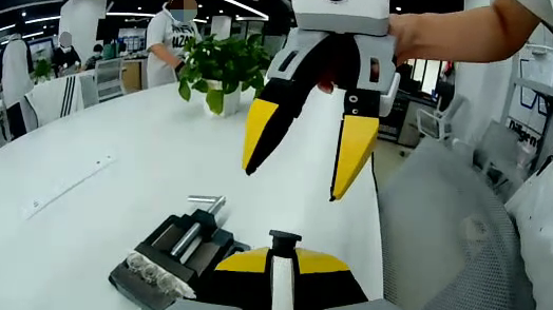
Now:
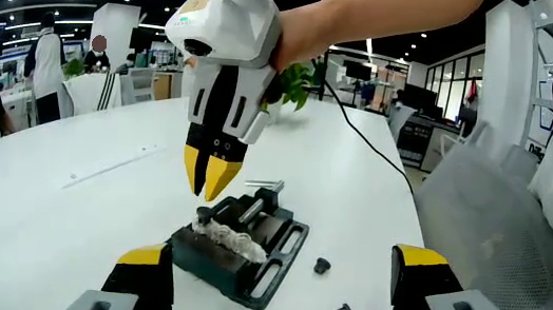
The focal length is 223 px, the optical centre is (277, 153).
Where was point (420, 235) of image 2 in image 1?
[379, 244]
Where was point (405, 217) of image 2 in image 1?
[365, 223]
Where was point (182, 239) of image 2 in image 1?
[118, 278]
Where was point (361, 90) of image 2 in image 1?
hidden
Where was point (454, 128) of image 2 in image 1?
[430, 101]
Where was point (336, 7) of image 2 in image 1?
moved
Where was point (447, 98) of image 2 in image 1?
[424, 71]
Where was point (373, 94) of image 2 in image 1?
hidden
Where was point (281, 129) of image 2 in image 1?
[240, 119]
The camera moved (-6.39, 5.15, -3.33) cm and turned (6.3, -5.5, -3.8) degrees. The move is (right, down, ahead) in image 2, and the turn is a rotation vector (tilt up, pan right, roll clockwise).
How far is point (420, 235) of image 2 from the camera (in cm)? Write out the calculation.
In image 1: (379, 244)
Lens distortion: too large to triangulate
Depth ≈ 30.7 cm
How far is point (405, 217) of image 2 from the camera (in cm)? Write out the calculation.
In image 1: (365, 223)
Lens distortion: too large to triangulate
Depth ≈ 35.9 cm
